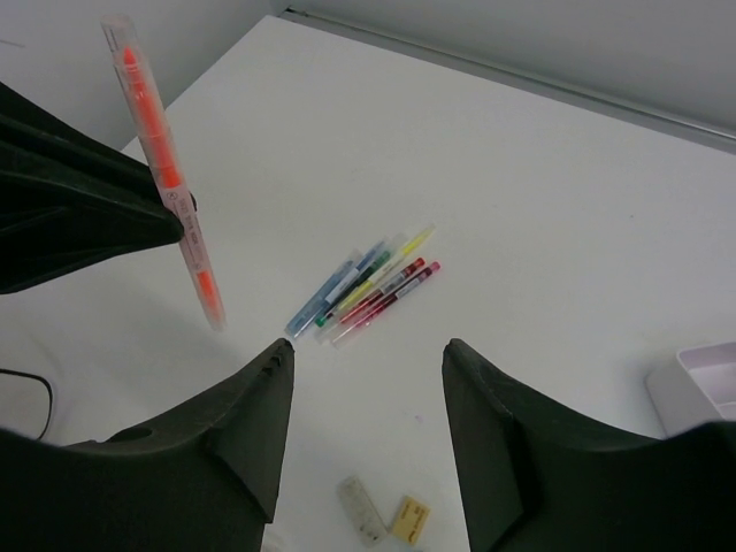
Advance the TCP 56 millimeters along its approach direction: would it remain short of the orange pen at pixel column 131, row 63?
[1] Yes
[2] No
2
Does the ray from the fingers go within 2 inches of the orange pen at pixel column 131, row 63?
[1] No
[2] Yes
1
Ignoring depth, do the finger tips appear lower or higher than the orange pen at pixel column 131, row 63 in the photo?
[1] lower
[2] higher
1
